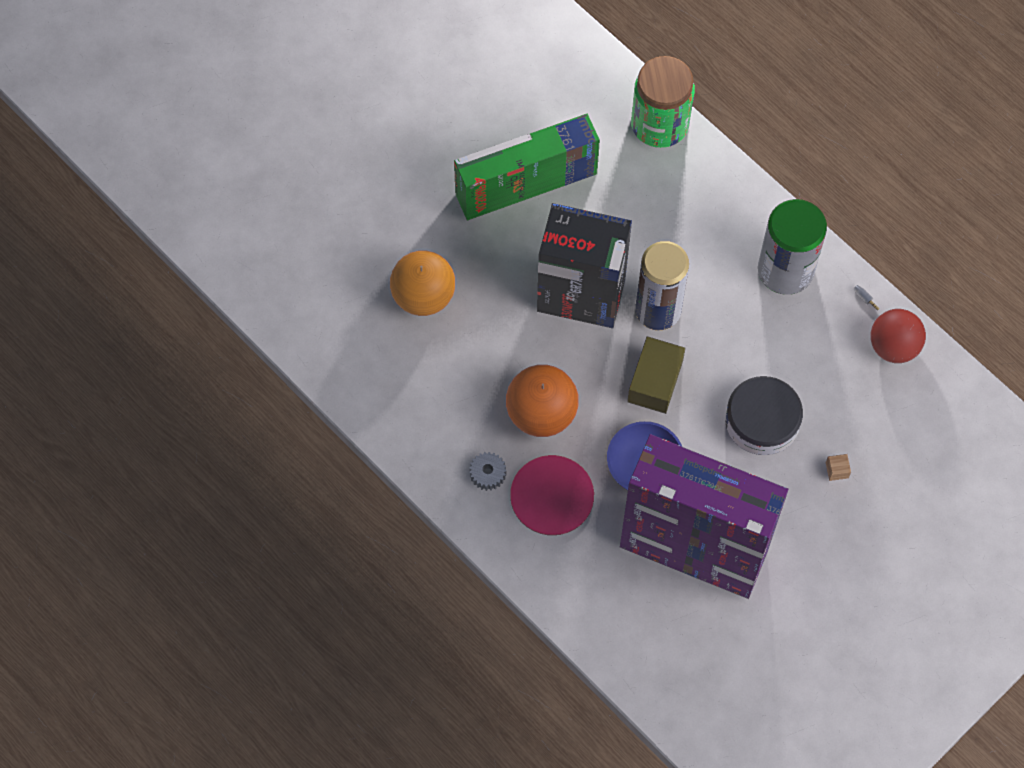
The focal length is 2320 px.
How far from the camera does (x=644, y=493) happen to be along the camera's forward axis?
2382 millimetres

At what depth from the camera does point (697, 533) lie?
7.953 ft

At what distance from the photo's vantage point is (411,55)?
2.80m

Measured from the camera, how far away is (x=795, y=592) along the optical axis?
255.1 cm

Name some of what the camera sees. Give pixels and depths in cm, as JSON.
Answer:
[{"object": "jar", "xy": [662, 102], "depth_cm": 265.9}, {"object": "cube", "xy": [838, 467], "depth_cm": 258.2}]

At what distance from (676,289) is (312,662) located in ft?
3.17

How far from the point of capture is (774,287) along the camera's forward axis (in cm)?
267.2

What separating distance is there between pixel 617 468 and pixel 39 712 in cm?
106.6

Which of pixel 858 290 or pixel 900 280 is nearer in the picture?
pixel 858 290

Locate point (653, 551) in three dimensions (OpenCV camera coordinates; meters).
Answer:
(0.154, 0.183, 2.534)

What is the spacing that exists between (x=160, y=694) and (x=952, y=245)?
1347 mm

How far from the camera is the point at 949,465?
260.7 centimetres

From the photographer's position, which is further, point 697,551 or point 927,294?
point 927,294

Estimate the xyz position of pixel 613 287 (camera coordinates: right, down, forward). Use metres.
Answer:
(0.112, -0.107, 2.565)

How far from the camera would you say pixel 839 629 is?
2.54 meters

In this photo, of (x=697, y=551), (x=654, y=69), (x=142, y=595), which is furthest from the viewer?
(x=142, y=595)

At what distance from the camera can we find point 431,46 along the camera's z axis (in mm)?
2808

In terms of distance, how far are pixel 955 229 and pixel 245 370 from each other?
1.09 metres
